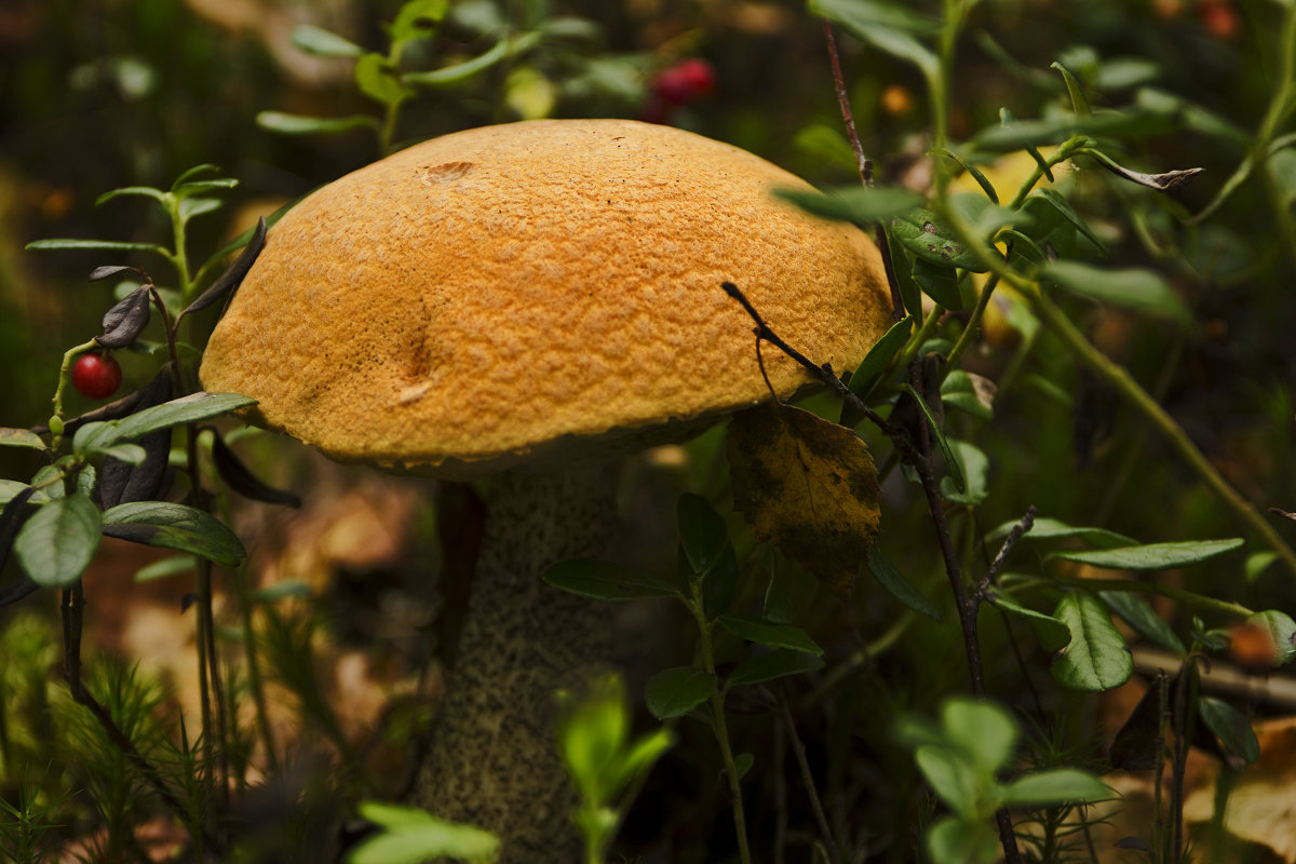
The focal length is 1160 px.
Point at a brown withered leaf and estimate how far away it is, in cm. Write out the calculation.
Pixel: (805, 488)
Endpoints: (751, 408), (856, 571)
Apparent size = sqrt((856 - 751)^2 + (571 - 408)^2) = 194 px
True size ≈ 2.8 cm
Distance = focal length * true size / apparent size = 1160 * 2.8 / 194 = 16.7 cm
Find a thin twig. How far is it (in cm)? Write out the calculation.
Pixel: (847, 106)
Endpoints: (823, 19), (868, 186)
Apparent size = sqrt((868 - 823)^2 + (186 - 19)^2) = 173 px
True size ≈ 2.8 cm
Distance = focal length * true size / apparent size = 1160 * 2.8 / 173 = 18.8 cm
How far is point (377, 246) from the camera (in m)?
0.168
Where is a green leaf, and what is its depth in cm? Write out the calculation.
Pixel: (1152, 554)
Endpoints: (1051, 556), (1242, 543)
Apparent size = sqrt((1242 - 1051)^2 + (556 - 543)^2) = 191 px
True size ≈ 2.9 cm
Distance = focal length * true size / apparent size = 1160 * 2.9 / 191 = 17.6 cm
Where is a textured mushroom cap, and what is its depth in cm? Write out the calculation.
Pixel: (538, 297)
Endpoints: (212, 338), (880, 260)
Apparent size = sqrt((880 - 212)^2 + (338 - 260)^2) = 673 px
True size ≈ 9.5 cm
Distance = focal length * true size / apparent size = 1160 * 9.5 / 673 = 16.4 cm
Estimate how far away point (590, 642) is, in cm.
21.5
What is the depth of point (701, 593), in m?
0.174
